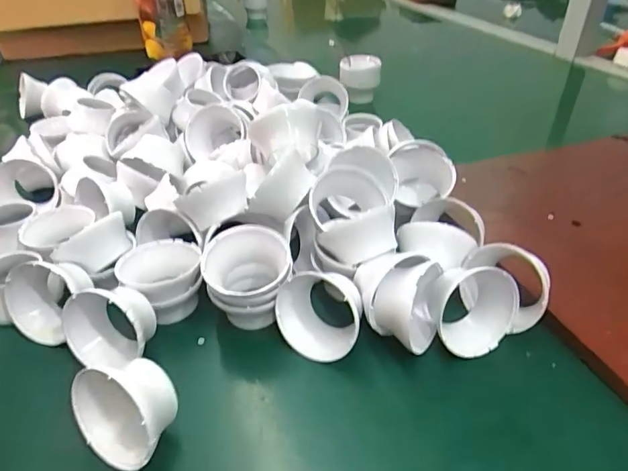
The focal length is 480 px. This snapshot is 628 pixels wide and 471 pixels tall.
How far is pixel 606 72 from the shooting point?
753mm

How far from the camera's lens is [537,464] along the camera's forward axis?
0.23 meters

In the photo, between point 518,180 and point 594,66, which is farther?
point 594,66

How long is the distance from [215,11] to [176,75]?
605mm

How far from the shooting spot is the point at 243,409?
0.886 feet

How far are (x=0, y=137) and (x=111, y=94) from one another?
39.8 cm

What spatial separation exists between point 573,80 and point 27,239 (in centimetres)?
84.9

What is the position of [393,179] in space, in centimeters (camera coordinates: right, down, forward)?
(5.7, -4.0, 34.6)

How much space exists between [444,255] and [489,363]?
0.07m

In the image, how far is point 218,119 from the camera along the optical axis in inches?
17.22

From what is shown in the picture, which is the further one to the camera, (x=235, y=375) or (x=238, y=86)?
(x=238, y=86)

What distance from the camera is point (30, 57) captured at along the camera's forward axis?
2.620 ft

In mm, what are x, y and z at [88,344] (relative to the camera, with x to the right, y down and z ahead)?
(-134, 65, 285)

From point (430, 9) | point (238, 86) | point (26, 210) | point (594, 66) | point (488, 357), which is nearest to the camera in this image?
point (488, 357)

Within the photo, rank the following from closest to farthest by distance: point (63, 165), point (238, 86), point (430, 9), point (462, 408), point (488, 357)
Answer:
point (462, 408) < point (488, 357) < point (63, 165) < point (238, 86) < point (430, 9)

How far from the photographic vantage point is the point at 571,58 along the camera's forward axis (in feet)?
2.74

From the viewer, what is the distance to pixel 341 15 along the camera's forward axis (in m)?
1.53

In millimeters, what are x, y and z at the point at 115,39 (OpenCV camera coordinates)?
(-314, -311, 758)

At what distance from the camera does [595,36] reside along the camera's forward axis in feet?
2.70

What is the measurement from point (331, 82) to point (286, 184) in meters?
0.26

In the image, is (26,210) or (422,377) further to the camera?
(26,210)

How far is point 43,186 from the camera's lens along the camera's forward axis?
43.9 cm

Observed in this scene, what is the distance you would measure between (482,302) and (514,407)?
68 mm
